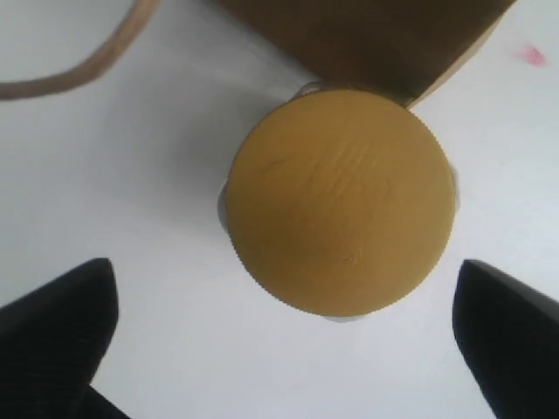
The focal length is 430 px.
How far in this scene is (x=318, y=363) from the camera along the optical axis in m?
0.34

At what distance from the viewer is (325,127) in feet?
0.55

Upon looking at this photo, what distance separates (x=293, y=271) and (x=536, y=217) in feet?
0.77

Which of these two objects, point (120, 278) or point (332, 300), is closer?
point (332, 300)

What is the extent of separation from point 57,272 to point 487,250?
34.0cm

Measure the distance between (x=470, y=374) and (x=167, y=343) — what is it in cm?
23.6

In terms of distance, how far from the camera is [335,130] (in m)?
0.17

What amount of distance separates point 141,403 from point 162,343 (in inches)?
2.07

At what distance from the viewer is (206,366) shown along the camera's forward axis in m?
0.35

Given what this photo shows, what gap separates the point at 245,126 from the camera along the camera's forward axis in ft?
1.12

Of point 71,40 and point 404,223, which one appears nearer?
point 404,223

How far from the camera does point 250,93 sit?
13.40 inches

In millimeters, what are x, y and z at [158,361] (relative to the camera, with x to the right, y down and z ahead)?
(-97, 137, 351)

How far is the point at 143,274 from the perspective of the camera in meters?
0.35

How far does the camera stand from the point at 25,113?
358 mm

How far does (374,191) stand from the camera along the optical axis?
0.547ft

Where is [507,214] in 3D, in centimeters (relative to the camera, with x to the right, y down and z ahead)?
(17.0, 1.6, 32.1)

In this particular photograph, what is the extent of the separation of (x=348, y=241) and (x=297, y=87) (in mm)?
196

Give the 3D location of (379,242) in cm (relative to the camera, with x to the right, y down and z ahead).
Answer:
(3.9, 1.9, 16.8)

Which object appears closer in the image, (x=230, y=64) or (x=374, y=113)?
(x=374, y=113)

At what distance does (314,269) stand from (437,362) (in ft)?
0.70
